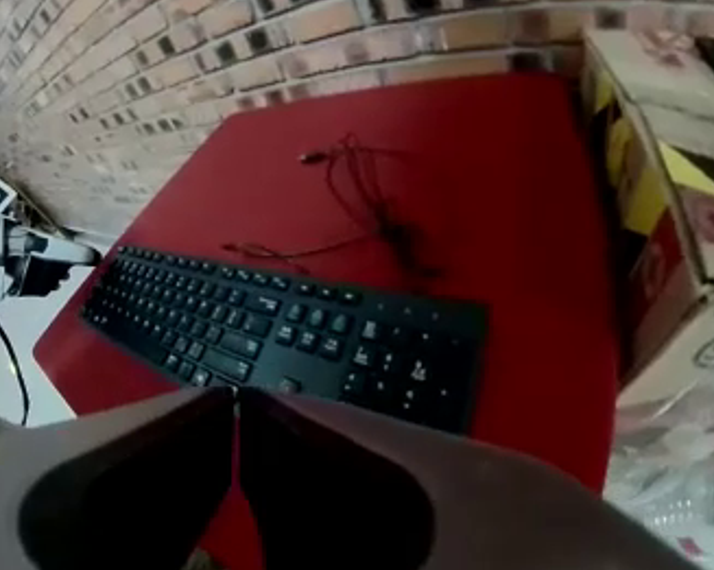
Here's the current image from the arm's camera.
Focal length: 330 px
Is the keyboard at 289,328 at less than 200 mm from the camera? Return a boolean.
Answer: False
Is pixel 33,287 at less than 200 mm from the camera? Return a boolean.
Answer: False
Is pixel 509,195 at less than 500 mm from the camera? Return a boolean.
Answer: True
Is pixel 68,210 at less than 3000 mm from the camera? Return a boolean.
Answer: True
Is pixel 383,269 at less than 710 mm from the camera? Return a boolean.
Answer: True
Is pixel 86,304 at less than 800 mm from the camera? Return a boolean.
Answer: True
